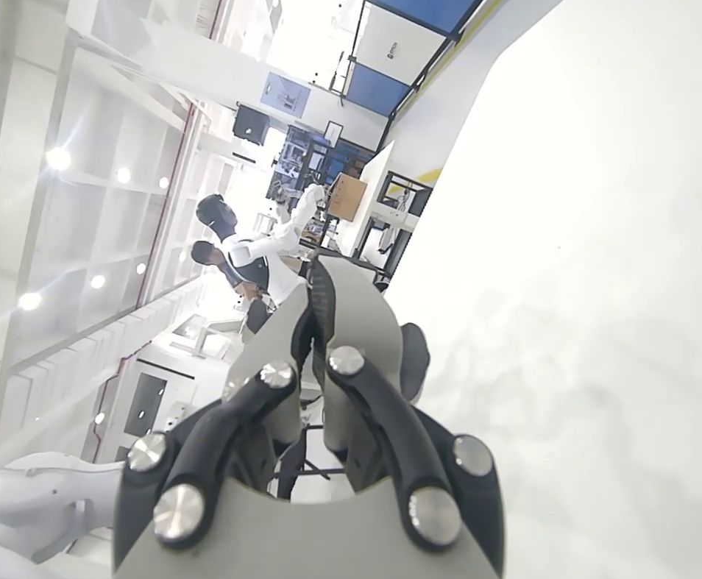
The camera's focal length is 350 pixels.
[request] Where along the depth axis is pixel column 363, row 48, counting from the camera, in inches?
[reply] about 146.9 inches
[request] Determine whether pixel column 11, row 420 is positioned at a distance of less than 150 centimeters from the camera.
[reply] nope
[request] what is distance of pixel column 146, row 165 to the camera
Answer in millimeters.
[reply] about 4407 millimeters
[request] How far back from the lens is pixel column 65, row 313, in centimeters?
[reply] about 403.6 centimeters
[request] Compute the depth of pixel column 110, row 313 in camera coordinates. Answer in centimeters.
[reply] about 476.5 centimeters
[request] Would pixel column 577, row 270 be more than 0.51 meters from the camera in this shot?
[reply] nope
